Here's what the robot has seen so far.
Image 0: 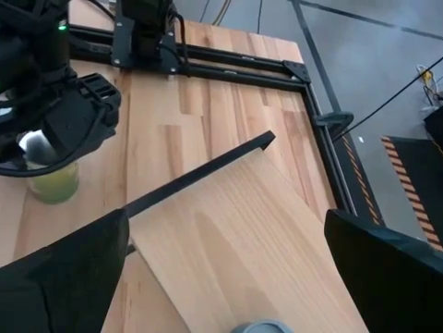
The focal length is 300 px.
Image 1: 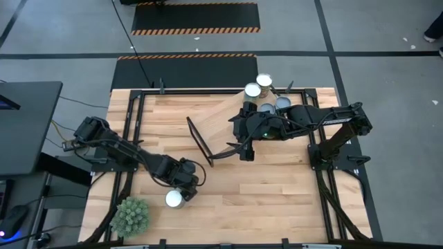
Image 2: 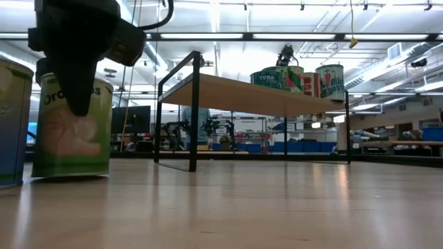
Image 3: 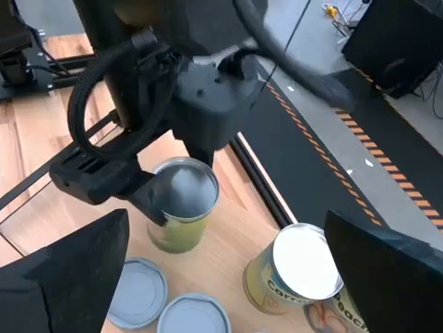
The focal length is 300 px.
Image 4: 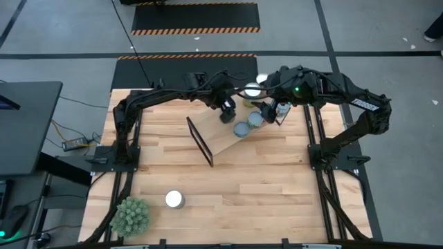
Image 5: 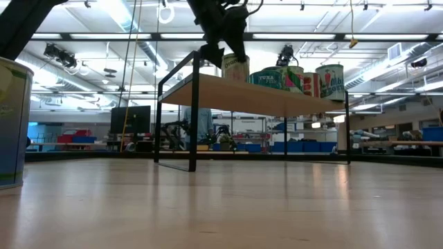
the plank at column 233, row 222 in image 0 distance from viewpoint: 12.8 in
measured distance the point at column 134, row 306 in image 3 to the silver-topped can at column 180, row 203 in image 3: 4.4 in
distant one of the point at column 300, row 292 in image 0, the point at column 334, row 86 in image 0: The point at column 334, row 86 in image 0
